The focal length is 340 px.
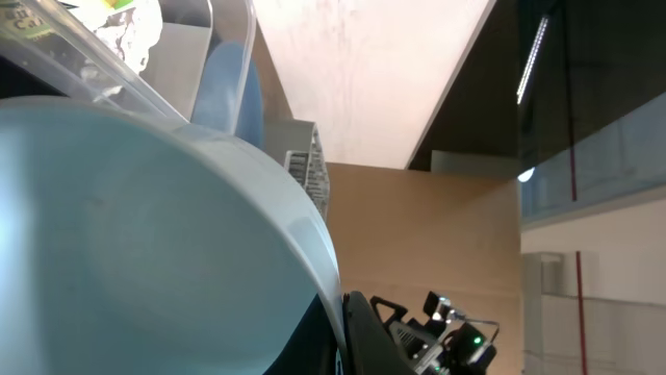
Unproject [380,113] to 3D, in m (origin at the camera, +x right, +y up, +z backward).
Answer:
(0.110, 0.186, -0.840)

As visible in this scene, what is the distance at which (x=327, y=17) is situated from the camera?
1.758 ft

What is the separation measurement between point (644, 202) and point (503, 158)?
124.0cm

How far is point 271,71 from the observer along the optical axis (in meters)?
0.67

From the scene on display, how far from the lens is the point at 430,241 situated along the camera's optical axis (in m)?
1.17

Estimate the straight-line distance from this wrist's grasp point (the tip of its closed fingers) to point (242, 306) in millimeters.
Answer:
56

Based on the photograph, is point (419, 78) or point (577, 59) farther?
point (577, 59)

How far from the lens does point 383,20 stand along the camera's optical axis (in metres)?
0.53

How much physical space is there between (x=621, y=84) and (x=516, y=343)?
1599 millimetres

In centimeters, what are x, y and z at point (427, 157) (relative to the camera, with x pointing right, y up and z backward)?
(31.6, 10.5, -117.2)

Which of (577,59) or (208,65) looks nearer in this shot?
(208,65)

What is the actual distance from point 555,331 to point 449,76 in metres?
2.67

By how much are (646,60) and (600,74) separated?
206 millimetres

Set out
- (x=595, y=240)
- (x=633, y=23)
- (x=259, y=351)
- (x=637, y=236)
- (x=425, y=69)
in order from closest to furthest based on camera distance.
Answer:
(x=259, y=351), (x=425, y=69), (x=633, y=23), (x=637, y=236), (x=595, y=240)

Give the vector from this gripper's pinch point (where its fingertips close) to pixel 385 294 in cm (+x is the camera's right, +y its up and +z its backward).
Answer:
(16.8, -32.3, -104.3)

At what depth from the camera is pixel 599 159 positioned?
205.9 centimetres

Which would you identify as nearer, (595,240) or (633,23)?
(633,23)

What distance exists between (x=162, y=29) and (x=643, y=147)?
2373mm

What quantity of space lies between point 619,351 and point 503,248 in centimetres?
170.4

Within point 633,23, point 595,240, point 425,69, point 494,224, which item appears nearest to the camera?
point 425,69

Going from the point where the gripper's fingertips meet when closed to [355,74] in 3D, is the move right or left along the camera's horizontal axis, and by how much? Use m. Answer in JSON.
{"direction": "right", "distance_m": 0.041}

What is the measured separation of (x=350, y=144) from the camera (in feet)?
3.49

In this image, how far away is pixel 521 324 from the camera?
110.2cm

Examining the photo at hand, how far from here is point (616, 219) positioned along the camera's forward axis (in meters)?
2.01

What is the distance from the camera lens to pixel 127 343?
137mm

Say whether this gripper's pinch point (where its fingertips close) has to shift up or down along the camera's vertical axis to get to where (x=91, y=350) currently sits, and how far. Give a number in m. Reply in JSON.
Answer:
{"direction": "down", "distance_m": 0.029}

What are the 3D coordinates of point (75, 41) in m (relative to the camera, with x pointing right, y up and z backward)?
(-0.127, 0.071, -0.163)
